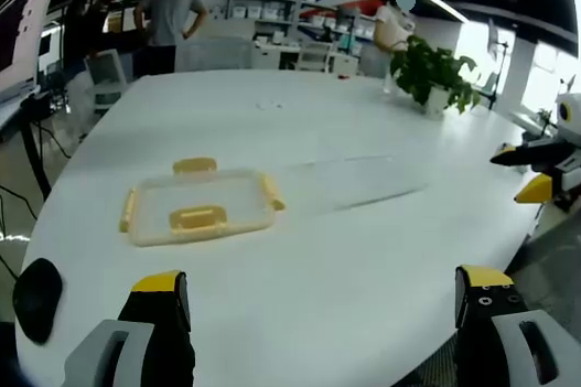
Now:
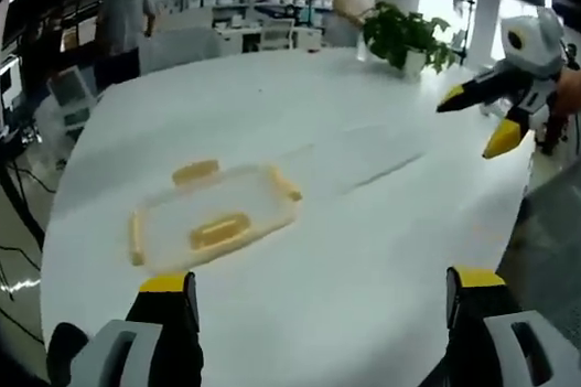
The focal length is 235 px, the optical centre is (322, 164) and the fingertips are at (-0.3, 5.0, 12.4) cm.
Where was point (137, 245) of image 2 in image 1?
[127, 215]
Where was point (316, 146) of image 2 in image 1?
[318, 164]
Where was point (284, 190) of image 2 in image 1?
[269, 198]
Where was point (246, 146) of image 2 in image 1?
[251, 153]
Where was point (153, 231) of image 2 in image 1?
[144, 209]
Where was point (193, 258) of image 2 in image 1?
[171, 236]
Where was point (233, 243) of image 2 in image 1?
[209, 232]
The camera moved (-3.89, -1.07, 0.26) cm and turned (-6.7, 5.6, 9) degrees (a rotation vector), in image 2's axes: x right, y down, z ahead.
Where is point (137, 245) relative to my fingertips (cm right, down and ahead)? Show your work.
Same point in image 1: (127, 215)
Lens distortion: too large to triangulate
Depth ≈ 17.0 cm
Right of the camera ≈ -18.5 cm
Down from the camera ≈ 8.1 cm
From the fingertips = (right, down, depth) − fingertips = (-18.5, 8.1, 17.0) − (-0.3, 5.0, 12.4) = (-18.2, 3.1, 4.6) cm
Between the fingers? no
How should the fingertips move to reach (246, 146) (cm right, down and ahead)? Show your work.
Same point in image 1: (251, 153)
Lens distortion: small
Without the rotation = (251, 153) rotated by (6.7, -5.6, -9) degrees = (221, 138)
Disparity in x = 221 − 246 = -25 px
Pixels from centre = 221 − 322 = -101 px
Depth = (focal length × move right − pixels from centre × move ahead) ÷ disparity = (235 × (-3.89) − (-101) × 0.26) ÷ (-25) = (-914.15 − (-26.26)) ÷ (-25) = -887.89 ÷ (-25) = 35.5 cm
Right of the camera ≈ -11.9 cm
Down from the camera ≈ -2.8 cm
From the fingertips = (right, down, depth) − fingertips = (-11.9, -2.8, 35.5) − (-0.3, 5.0, 12.4) = (-11.6, -7.8, 23.1) cm
Between the fingers? no
